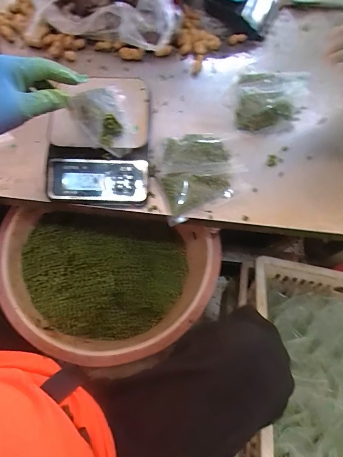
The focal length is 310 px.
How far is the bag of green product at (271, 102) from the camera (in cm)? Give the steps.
Edges: (235, 106), (303, 106)
Actual size ≈ 12.1 cm
Size in the image = 303 - 235 = 68 px
Depth = focal length · actual size / size in the image = 310 · 12.1 / 68 = 55.2 cm
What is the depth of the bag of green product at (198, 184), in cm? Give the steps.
Edges: (162, 192), (244, 167)
Actual size ≈ 13.2 cm
Size in the image = √((244 - 162)² + (192 - 167)²) = 86 px
Depth = focal length · actual size / size in the image = 310 · 13.2 / 86 = 47.6 cm
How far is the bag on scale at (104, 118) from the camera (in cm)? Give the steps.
Edges: (112, 87), (112, 156)
Actual size ≈ 10.0 cm
Size in the image = 156 - 87 = 69 px
Depth = focal length · actual size / size in the image = 310 · 10.0 / 69 = 44.9 cm
